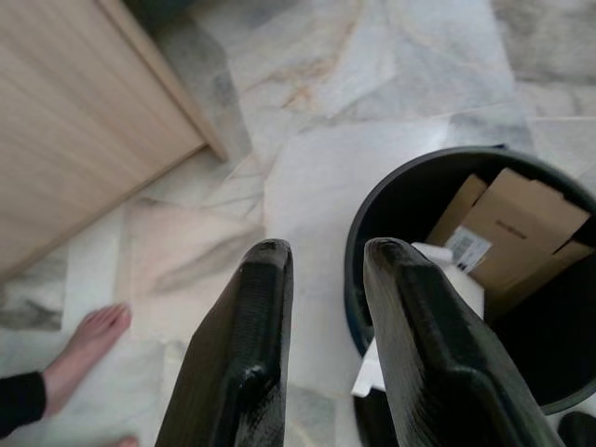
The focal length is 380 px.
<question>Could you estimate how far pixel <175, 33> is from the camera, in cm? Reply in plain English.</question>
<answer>From the viewpoint of this photo, pixel <175, 33> is 92.9 cm away.</answer>
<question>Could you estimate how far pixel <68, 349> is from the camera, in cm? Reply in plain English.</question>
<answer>From the viewpoint of this photo, pixel <68, 349> is 73.1 cm away.</answer>
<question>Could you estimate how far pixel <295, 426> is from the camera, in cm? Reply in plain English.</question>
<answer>From the viewpoint of this photo, pixel <295, 426> is 64.9 cm away.</answer>
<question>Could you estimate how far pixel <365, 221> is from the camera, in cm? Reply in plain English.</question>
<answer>From the viewpoint of this photo, pixel <365, 221> is 44.7 cm away.</answer>
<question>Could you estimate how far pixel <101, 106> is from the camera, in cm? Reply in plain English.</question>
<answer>From the viewpoint of this photo, pixel <101, 106> is 54.4 cm away.</answer>
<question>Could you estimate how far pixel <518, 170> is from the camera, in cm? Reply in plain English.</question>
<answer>From the viewpoint of this photo, pixel <518, 170> is 46.1 cm away.</answer>
